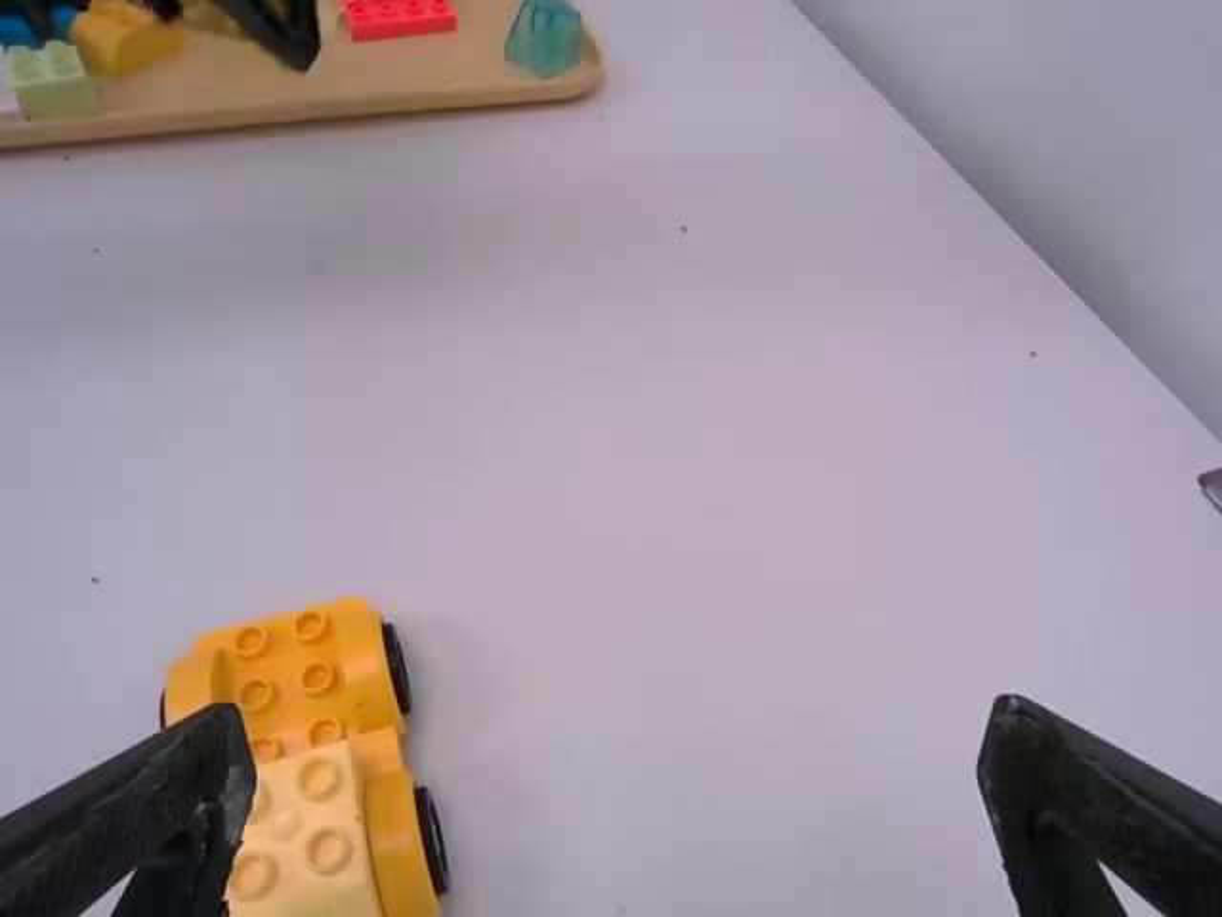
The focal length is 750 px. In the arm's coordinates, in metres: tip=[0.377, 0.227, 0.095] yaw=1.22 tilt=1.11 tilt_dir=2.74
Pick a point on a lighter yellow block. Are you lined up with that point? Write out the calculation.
Lighter yellow block: pixel (312, 822)
Going straight down, the gripper lands at: (566, 896)
Gap right in the picture ≈ -0.060 m
Gap up in the picture ≈ 0.009 m
Picture right, in the arm's axes = (cos(yaw), sin(yaw)) = (cos(1.22), sin(1.22)) = (0.344, 0.939)
Picture up, in the arm's axes = (-sin(yaw), cos(yaw)) = (-0.939, 0.344)
Move = gap right × picture right + gap up × picture up = -0.060 × (0.344, 0.939) + 0.009 × (-0.939, 0.344) = (-0.029, -0.053) m
Target = tip + move = (0.377, 0.227) + (-0.029, -0.053) = (0.348, 0.174) m
Distance to move = √((-0.029)² + (-0.053)²) = 0.060 m
Lined up (within 0.02 m)? 0.060 ≥ 0.02, so no
